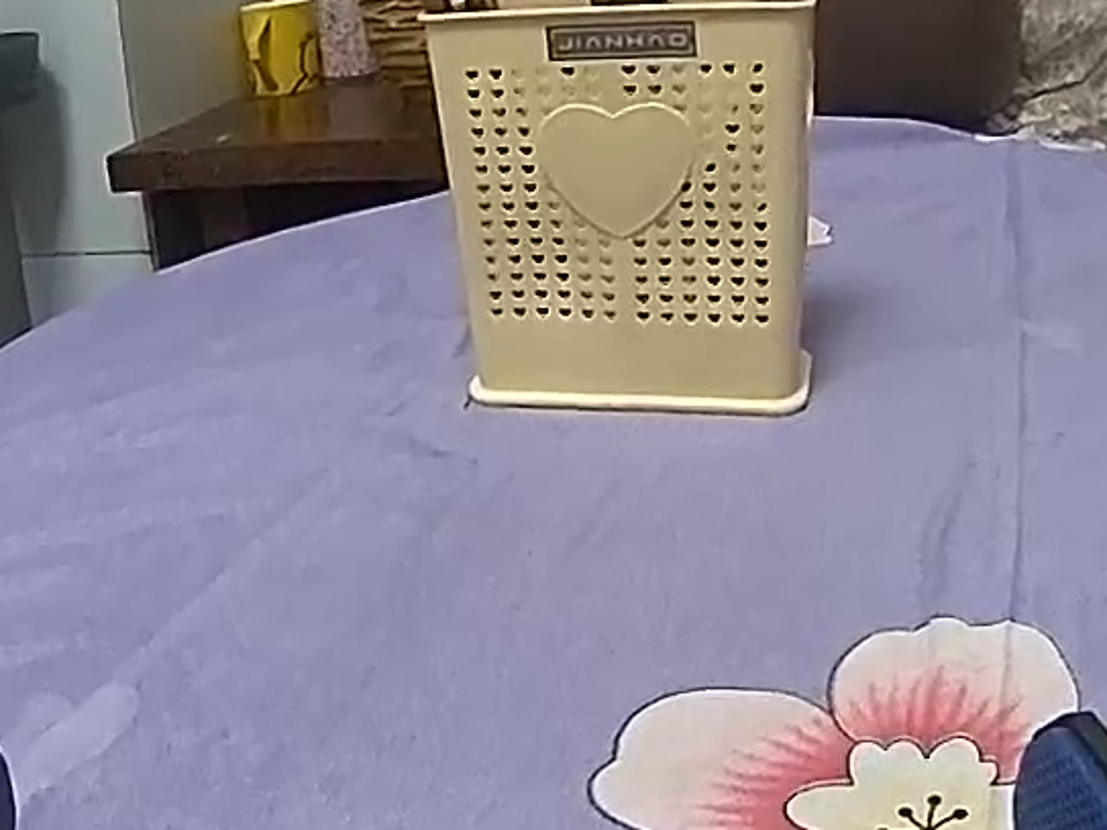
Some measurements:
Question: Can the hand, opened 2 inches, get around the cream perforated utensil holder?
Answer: No.

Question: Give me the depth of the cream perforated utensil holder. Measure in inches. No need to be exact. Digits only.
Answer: 17

